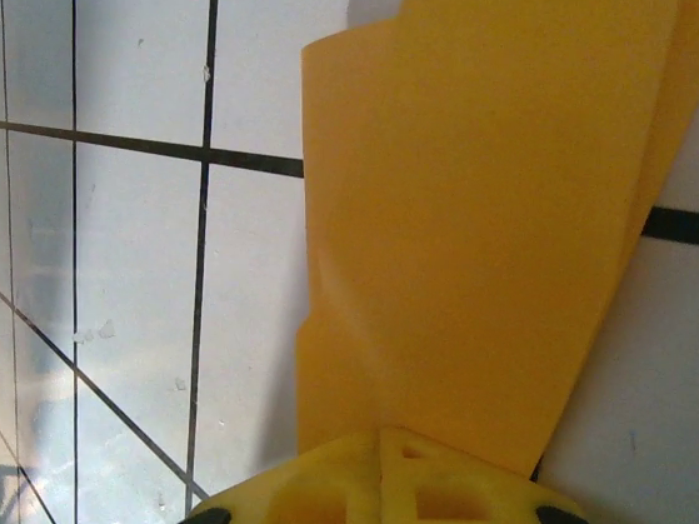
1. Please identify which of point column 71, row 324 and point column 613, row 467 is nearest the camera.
Point column 613, row 467.
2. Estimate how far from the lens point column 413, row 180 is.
Approximately 8.0 cm.
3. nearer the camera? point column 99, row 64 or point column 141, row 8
Point column 141, row 8.
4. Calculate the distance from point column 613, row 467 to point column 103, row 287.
Approximately 18.1 cm.
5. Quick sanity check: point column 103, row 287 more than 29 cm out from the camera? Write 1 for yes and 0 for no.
0
